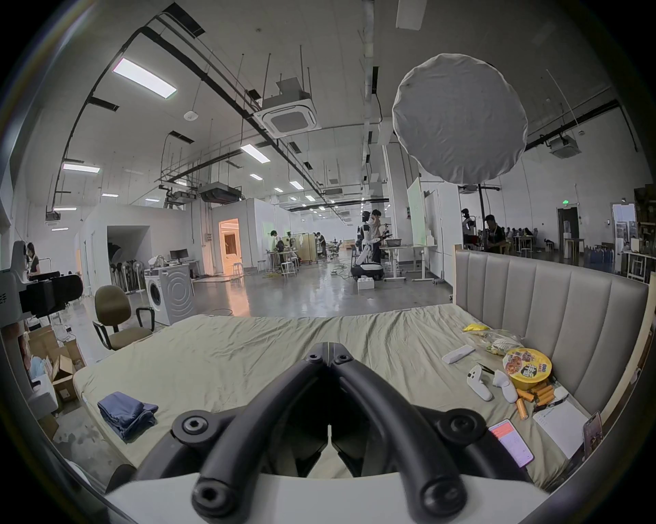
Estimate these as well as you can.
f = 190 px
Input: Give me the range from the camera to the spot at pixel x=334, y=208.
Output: 7.53 metres
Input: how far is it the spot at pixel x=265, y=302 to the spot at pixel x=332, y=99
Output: 5.79 metres
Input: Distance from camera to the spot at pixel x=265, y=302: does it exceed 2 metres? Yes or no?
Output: yes
